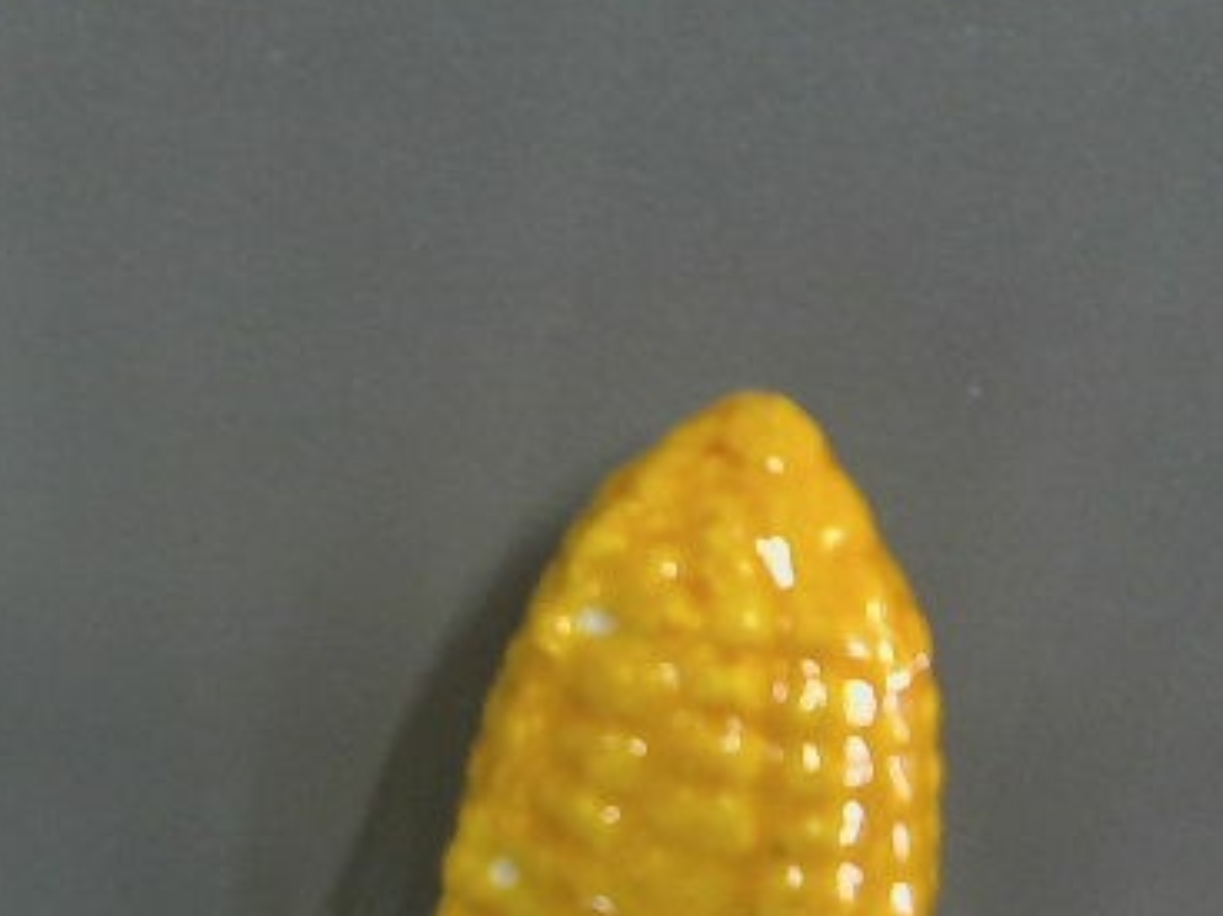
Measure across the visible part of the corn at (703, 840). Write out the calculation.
Actual size ≈ 3.9 cm
Opposite edges: (465, 793), (939, 888)
Size in the image = √((939 − 465)² + (888 − 793)²) = 483 px
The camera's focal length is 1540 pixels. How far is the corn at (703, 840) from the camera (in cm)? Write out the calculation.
Distance from the camera = focal length × actual size / size in the image = 1540 × 3.9 / 483 = 12.4 cm
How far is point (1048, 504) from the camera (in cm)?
14.4
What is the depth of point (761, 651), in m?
0.12
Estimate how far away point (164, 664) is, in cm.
14.7
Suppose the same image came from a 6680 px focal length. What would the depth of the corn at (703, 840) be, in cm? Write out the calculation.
Distance from the camera = focal length × actual size / size in the image = 6680 × 3.9 / 483 = 53.9 cm
